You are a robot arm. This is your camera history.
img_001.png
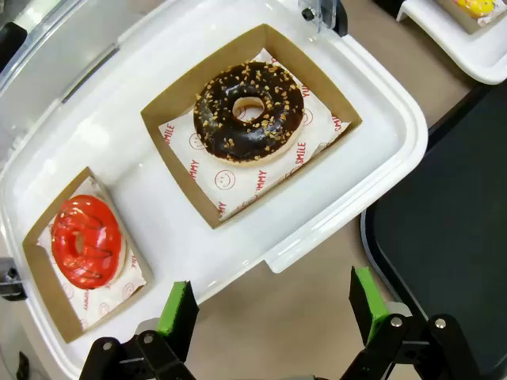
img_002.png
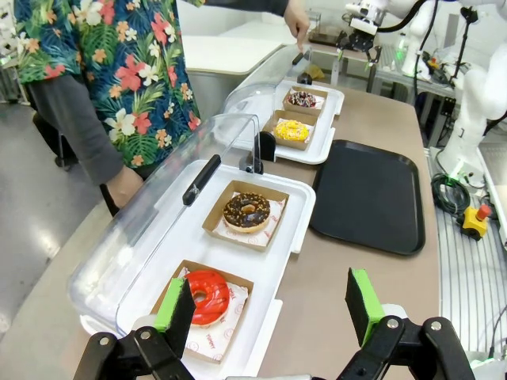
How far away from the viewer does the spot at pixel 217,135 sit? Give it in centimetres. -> 48.7 centimetres
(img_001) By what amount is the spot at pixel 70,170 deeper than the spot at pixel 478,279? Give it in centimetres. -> 7.0 centimetres
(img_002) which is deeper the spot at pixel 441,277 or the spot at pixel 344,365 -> the spot at pixel 441,277
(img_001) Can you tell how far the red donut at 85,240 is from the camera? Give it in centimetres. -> 22.4 centimetres
